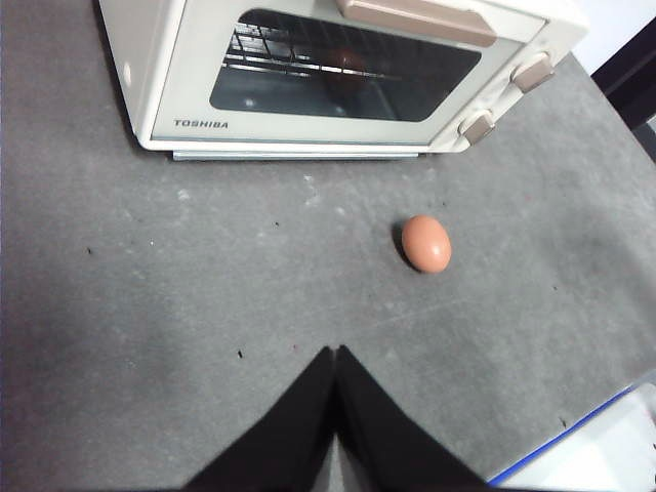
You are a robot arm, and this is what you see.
<question>Rotate this image 180 degrees: would the egg at (424, 238) then appear higher than the beige handle?
A) no
B) yes</question>
<answer>B)</answer>
<question>If something moved straight from the lens to each object at the same pace, which trip, to the beige handle or the egg at (424, 238), would be quicker?
A) the egg
B) the beige handle</question>
<answer>B)</answer>
<question>If this image were a map with north pointing down, which of the beige handle or the egg at (424, 238) would lie further north?
A) the beige handle
B) the egg</question>
<answer>B)</answer>
<question>To separate the beige handle from the gripper, is it good advice to move the beige handle toward the camera image's right?
A) yes
B) no</question>
<answer>A)</answer>
